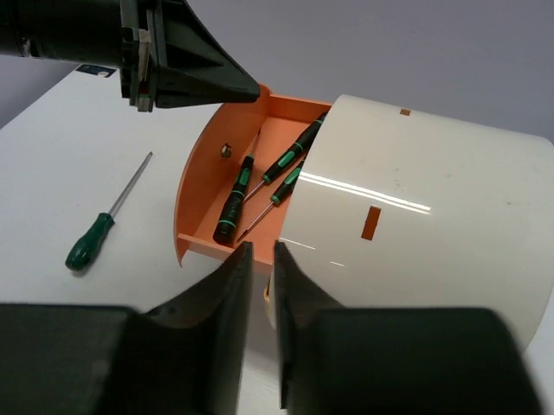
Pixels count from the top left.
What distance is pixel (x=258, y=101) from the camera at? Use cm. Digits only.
35.3
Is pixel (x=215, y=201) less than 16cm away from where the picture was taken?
No.
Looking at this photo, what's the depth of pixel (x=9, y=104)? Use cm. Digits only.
74.9
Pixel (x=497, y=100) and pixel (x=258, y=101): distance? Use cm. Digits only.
37.6
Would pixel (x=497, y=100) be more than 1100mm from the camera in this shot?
No.
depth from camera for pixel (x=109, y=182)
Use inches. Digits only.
23.4
